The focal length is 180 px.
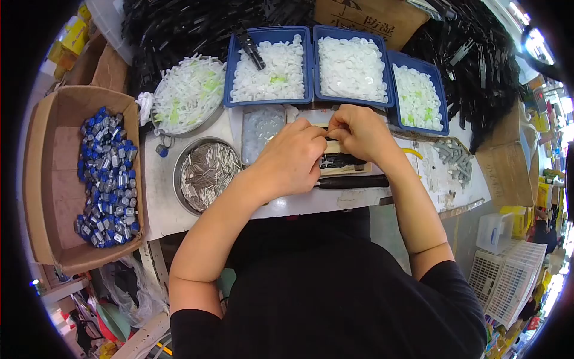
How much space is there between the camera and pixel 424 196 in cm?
24.6

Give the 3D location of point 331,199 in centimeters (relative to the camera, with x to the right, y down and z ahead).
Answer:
(5.5, 2.9, 31.6)

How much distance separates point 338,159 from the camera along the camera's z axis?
30.1 cm

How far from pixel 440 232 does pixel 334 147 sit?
0.251m

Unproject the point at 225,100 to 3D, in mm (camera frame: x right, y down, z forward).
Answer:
(-120, -133, 259)

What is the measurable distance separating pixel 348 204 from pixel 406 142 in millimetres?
185

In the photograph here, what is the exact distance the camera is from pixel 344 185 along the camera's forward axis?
0.311 metres

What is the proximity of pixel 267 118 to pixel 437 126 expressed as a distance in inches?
13.52

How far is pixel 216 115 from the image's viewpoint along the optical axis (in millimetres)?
293

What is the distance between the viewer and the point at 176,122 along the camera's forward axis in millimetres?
271

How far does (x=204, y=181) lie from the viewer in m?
0.298

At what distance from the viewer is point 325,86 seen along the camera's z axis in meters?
0.269

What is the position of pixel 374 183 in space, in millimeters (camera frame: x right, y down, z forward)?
(136, 1, 318)

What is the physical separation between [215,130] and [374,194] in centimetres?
32.0

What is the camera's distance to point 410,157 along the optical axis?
1.076ft

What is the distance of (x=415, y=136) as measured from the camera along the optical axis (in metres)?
0.312

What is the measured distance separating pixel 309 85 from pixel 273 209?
0.213 metres
